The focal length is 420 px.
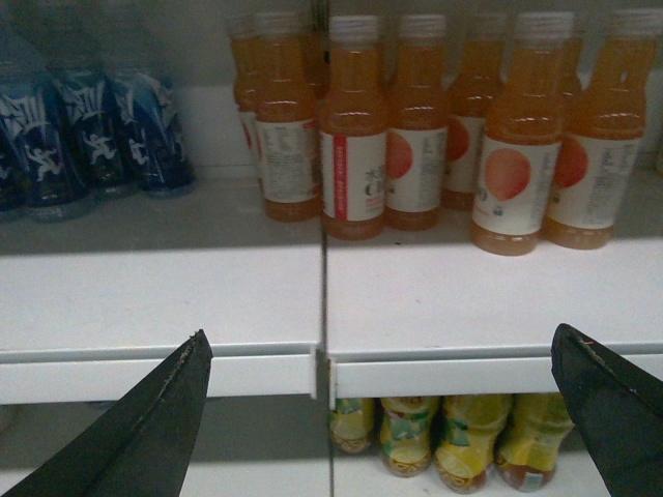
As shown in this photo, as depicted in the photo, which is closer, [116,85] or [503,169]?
[503,169]

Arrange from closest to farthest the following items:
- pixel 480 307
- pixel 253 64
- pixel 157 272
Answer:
pixel 480 307 < pixel 157 272 < pixel 253 64

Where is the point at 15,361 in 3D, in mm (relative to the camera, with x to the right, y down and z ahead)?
(-223, 71, 284)

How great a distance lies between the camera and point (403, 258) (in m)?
0.389

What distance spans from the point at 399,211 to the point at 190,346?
1.144 ft

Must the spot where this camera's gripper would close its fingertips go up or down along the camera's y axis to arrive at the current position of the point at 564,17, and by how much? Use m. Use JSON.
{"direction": "up", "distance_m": 0.199}

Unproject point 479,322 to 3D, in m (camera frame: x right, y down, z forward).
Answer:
(0.104, 0.048, 0.312)

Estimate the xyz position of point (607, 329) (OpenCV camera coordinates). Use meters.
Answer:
(0.195, 0.052, 0.303)

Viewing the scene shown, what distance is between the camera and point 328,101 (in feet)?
1.192

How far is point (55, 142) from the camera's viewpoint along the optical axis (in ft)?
1.420

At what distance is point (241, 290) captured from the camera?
0.343m

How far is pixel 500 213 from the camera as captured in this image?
0.368 metres

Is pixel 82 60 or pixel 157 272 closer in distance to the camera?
pixel 157 272

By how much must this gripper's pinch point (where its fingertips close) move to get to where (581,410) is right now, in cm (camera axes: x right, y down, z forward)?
(4.3, 1.0, -1.1)

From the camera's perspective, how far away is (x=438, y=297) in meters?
0.339

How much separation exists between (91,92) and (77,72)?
0.022 m

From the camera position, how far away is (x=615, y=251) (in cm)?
39.5

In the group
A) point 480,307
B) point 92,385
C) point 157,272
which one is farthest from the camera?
point 157,272

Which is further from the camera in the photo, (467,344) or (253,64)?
(253,64)

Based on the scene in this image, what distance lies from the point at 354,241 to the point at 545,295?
177mm

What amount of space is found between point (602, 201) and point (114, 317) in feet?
1.372

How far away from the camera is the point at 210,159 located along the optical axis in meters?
0.544

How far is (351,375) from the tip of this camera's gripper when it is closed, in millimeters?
196

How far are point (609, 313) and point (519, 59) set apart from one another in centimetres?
20.8

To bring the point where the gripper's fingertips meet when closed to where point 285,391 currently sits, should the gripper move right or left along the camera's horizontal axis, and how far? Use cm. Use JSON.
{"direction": "left", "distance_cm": 4.7}

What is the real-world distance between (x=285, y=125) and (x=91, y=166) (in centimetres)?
26.0

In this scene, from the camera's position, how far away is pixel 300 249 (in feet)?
1.305
